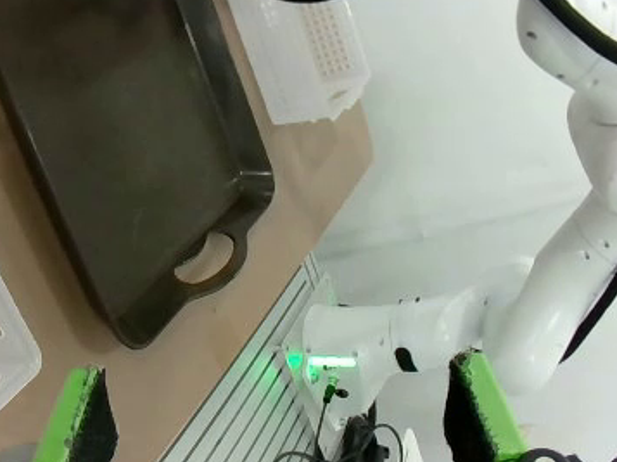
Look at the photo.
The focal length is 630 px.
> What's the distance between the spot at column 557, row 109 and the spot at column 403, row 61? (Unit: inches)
17.4 inches
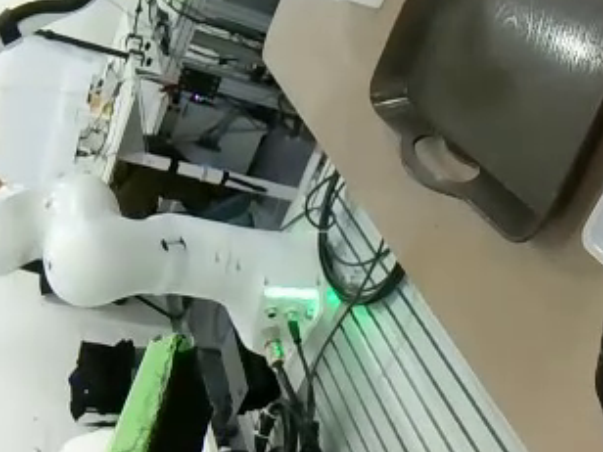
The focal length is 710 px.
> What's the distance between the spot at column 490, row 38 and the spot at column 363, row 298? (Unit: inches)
17.6 inches
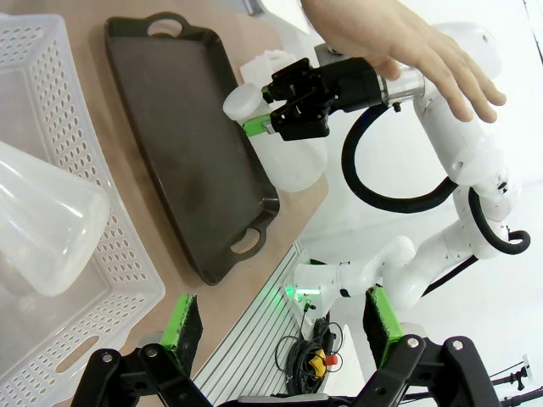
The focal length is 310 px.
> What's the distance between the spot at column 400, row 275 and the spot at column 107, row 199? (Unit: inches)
31.6 inches
